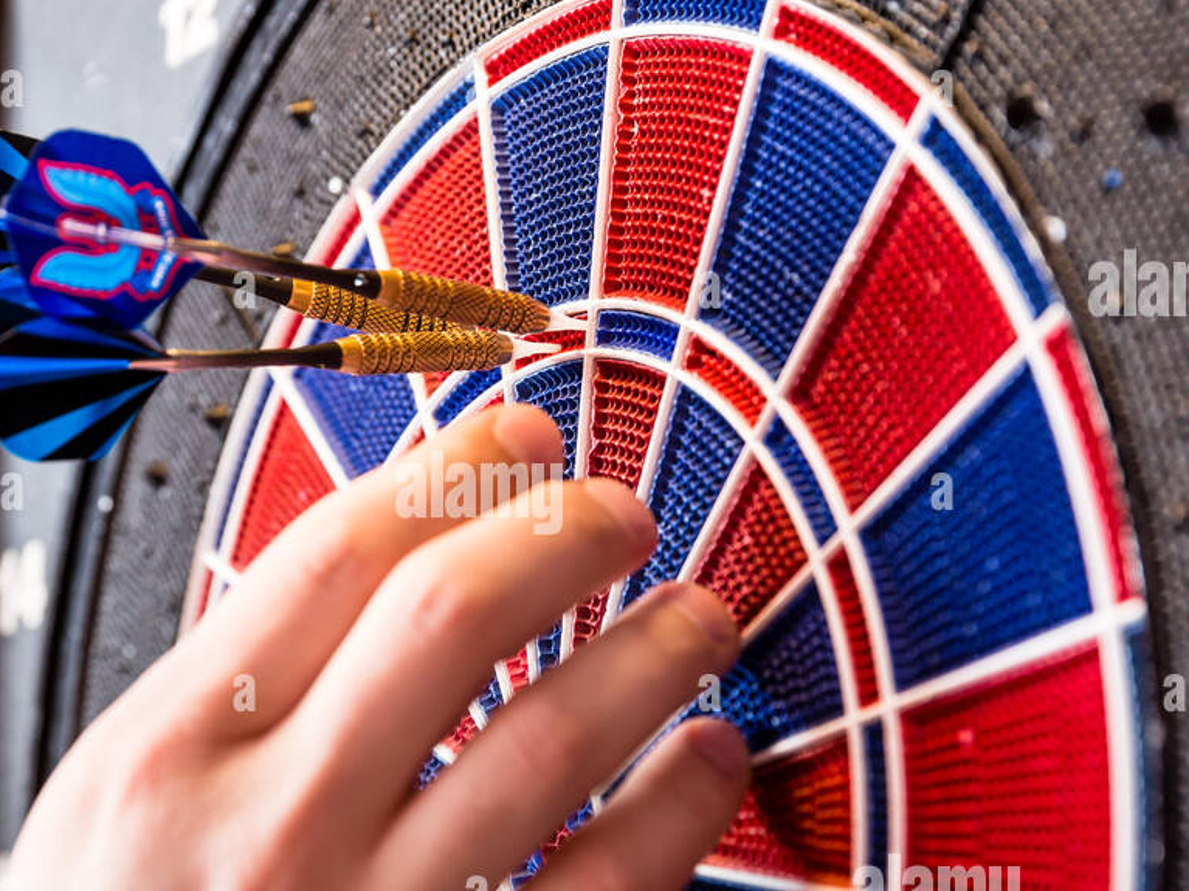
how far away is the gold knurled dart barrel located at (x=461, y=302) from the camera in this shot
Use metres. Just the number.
0.513
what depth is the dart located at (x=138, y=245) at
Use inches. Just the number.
19.0
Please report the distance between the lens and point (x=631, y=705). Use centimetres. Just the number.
45.9
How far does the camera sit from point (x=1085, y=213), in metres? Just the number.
0.450
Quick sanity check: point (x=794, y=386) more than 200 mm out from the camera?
Yes.
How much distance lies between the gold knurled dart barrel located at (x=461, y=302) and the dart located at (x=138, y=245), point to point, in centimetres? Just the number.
7.6
